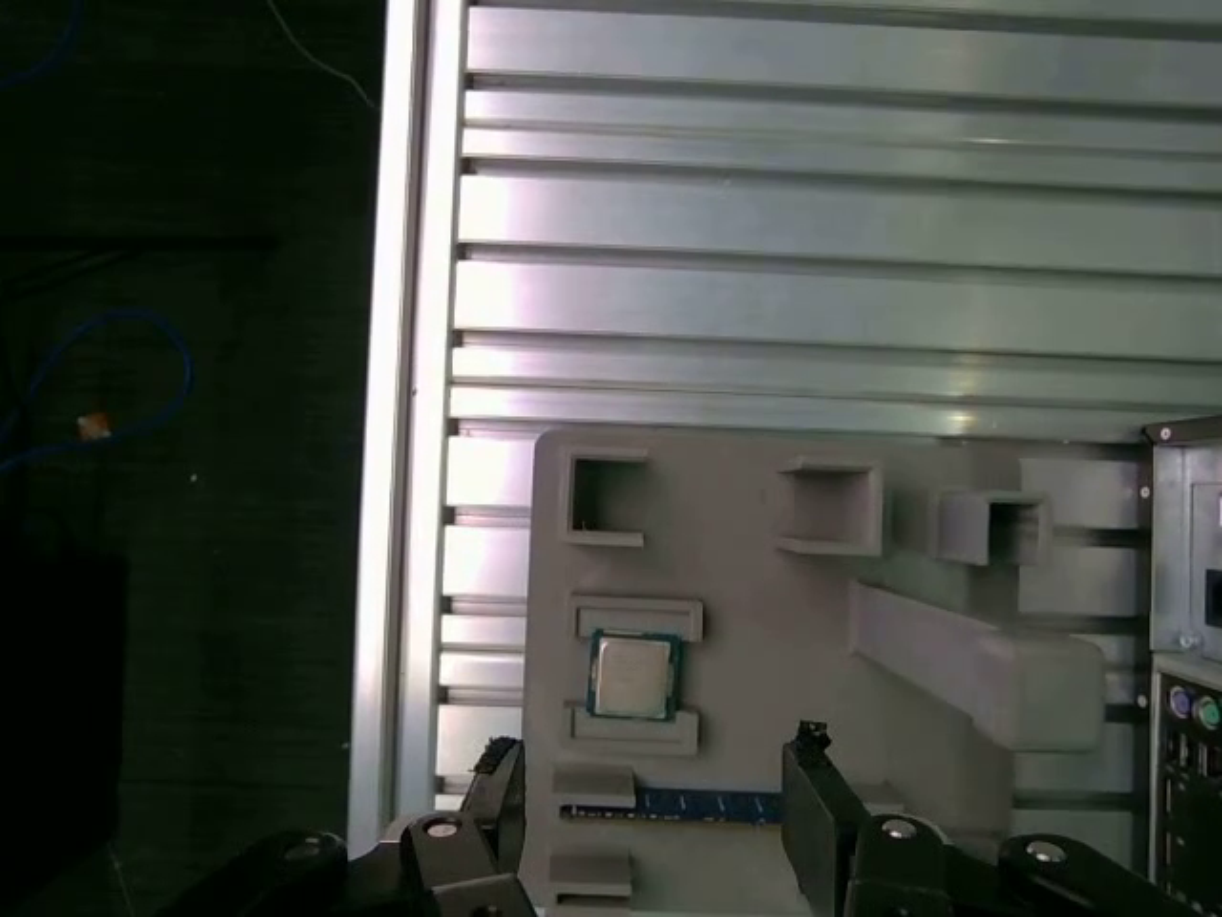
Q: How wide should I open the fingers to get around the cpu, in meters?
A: 0.039
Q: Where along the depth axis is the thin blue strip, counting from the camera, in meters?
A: 0.312
